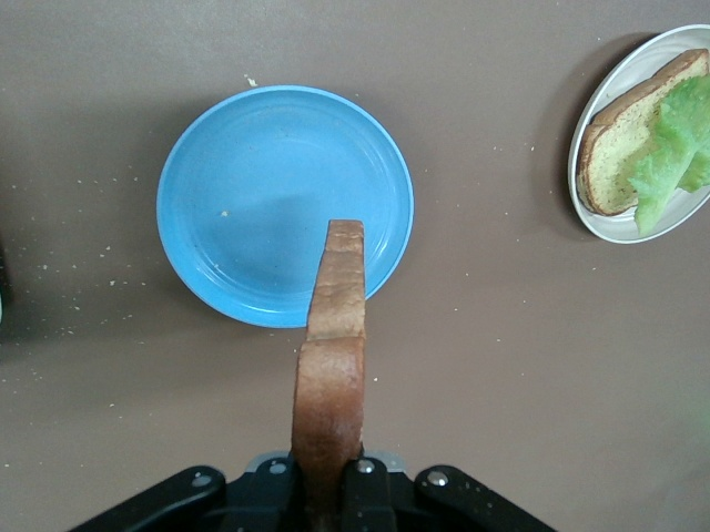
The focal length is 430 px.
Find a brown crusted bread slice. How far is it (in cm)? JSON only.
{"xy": [617, 137], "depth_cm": 38.3}
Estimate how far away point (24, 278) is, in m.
0.327
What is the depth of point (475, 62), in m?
0.344
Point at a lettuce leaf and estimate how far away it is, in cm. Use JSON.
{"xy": [679, 161], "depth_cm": 38.1}
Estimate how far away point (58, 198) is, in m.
0.309
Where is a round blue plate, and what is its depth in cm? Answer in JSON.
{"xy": [280, 161], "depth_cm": 33.3}
